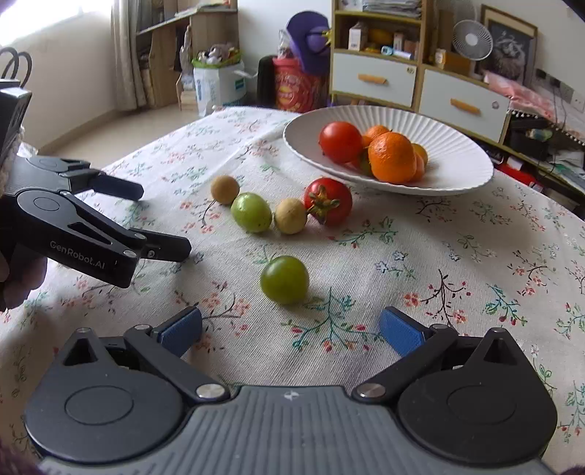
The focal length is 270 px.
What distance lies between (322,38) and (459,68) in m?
0.60

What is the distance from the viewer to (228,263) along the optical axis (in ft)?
0.59

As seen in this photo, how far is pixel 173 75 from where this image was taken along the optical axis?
5.524 feet

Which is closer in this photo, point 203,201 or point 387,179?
point 387,179

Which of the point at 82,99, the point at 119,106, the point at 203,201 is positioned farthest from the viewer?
the point at 119,106

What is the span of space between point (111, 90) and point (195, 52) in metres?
0.97

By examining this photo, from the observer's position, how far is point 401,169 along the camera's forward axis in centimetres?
18.4

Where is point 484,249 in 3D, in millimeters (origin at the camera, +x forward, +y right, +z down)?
(186, 163, 1)

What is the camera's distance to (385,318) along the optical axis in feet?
0.43

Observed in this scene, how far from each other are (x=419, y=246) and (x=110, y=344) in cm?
19.3

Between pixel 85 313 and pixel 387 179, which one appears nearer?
pixel 85 313

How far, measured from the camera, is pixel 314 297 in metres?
0.16

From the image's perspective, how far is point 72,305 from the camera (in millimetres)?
149

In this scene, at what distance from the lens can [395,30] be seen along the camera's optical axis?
0.86 metres

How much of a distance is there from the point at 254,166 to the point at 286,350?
19.6 centimetres

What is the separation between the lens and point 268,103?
129.8cm

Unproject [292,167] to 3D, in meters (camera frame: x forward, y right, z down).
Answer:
(0.273, 0.002, -0.084)

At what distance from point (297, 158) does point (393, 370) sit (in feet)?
0.85

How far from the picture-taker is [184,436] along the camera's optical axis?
0.04 metres

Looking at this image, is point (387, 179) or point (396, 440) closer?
point (396, 440)

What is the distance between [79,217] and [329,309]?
15.1cm

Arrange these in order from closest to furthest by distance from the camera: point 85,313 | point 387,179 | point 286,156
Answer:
1. point 85,313
2. point 387,179
3. point 286,156

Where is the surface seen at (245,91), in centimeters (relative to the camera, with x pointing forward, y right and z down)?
(144.9, -27.0, -95.7)
